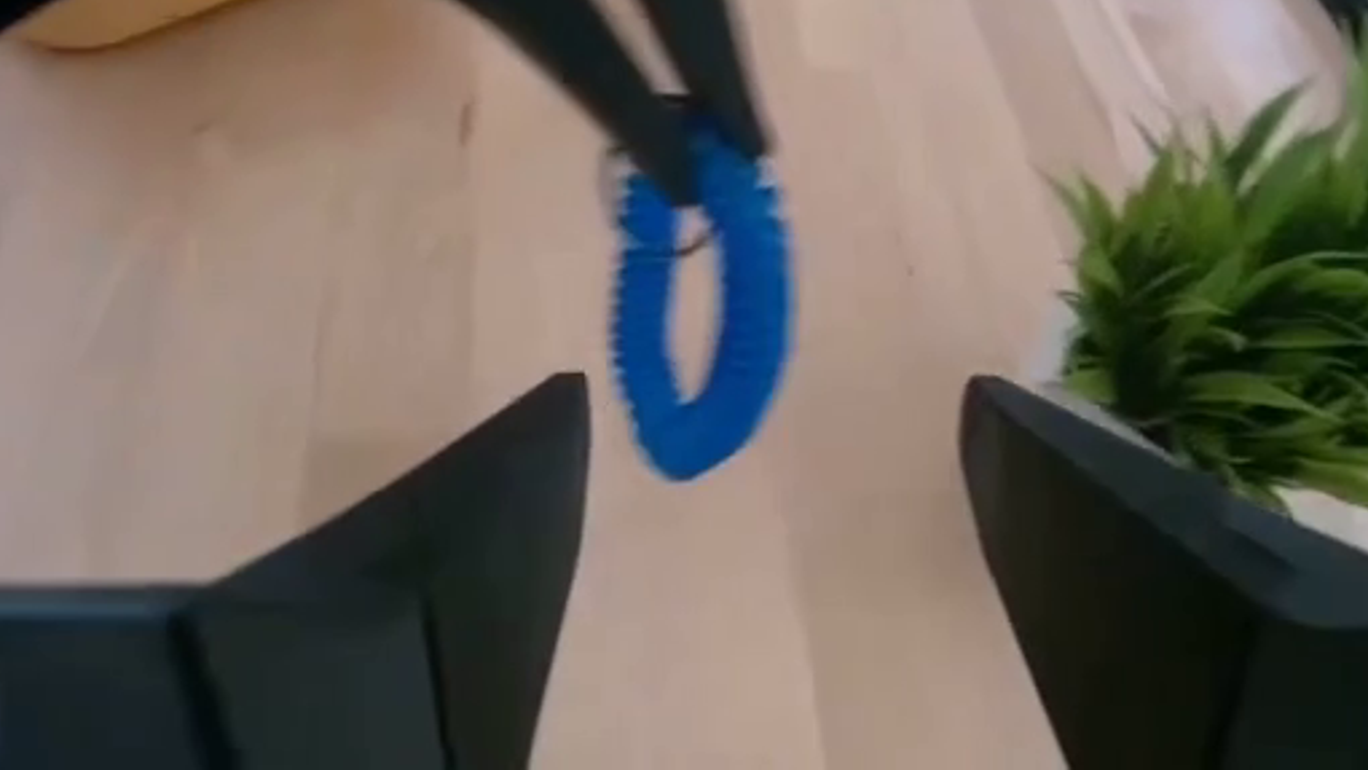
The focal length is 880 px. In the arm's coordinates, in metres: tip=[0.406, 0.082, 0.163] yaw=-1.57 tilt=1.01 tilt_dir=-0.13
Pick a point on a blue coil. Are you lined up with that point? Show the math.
Blue coil: pixel (696, 433)
Going straight down, the gripper lands at: (610, 699)
Error right in the picture ≈ -0.006 m, after correcting for the viewing angle (in raw pixels, the point is right of the landing spot)
Error up in the picture ≈ 0.009 m
Picture right, in the arm's axes = (cos(yaw), sin(yaw)) = (cos(-1.57), sin(-1.57)) = (0.001, -1.000)
Picture up, in the arm's axes = (-sin(yaw), cos(yaw)) = (1.000, 0.001)
Move = error right * picture right + error up * picture up = -0.006 * (0.001, -1.000) + 0.009 * (1.000, 0.001) = (0.009, 0.006) m
Goal = tip + move = (0.406, 0.082) + (0.009, 0.006) = (0.415, 0.088) m
Distance to move = sqrt(0.009^2 + 0.006^2) = 0.011 m
Lined up (within 0.02 m)? 0.011 < 0.02, so yes
